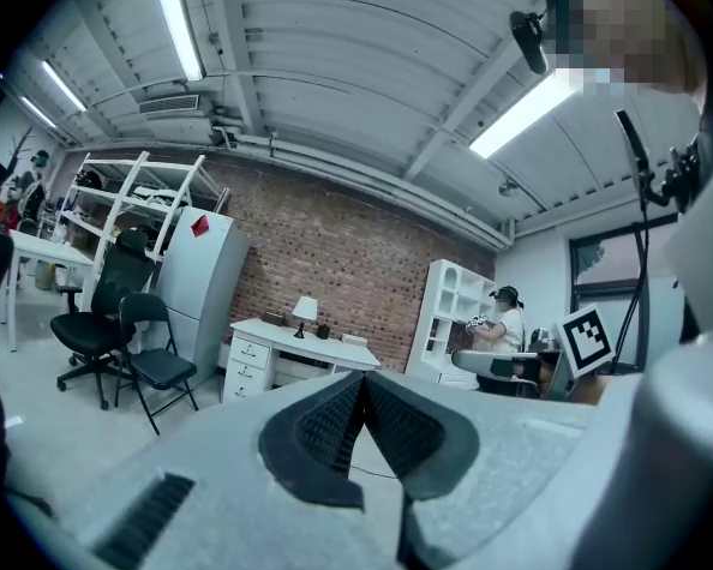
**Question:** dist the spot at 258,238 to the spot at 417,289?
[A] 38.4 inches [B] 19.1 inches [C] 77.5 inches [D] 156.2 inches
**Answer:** C

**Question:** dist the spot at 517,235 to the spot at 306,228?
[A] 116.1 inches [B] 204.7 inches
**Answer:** A

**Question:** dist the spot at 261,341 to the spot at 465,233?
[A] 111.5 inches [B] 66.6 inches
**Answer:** A

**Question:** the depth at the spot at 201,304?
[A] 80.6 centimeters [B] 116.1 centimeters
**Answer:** B

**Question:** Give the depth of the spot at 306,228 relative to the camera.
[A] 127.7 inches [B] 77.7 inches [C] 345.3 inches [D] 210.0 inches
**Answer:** B

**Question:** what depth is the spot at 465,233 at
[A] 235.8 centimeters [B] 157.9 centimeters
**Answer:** A

